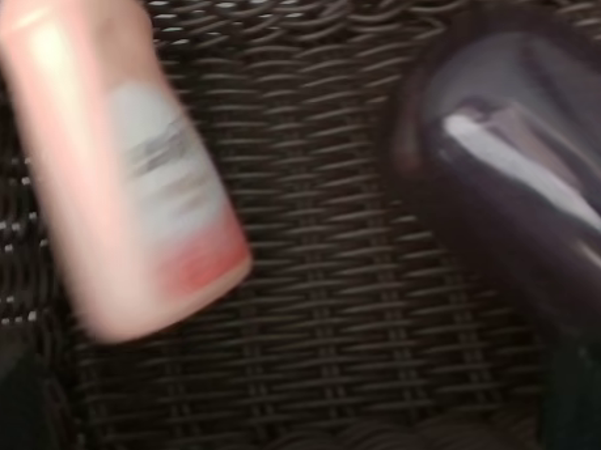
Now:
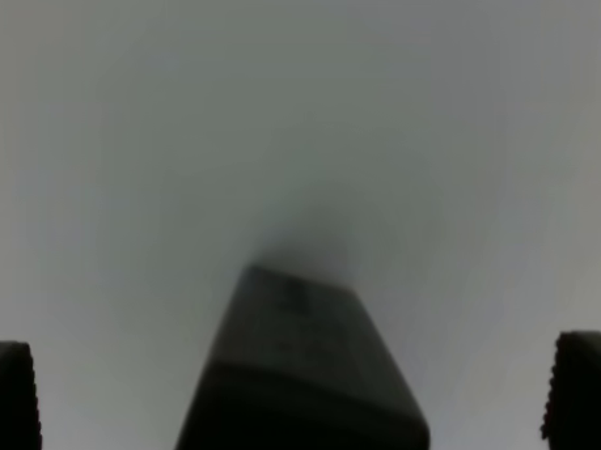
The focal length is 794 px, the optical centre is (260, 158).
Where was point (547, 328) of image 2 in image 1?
out of view
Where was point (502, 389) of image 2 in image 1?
out of view
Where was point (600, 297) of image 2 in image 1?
out of view
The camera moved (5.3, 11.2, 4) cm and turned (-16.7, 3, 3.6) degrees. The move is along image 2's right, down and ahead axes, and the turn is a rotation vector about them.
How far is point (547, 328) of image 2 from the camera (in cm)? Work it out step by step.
Match in image 1: out of view, so can't triangulate
Estimated depth ≈ 20.4 cm
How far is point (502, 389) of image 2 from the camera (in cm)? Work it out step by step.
Match in image 1: out of view, so can't triangulate
Estimated depth ≈ 20.3 cm
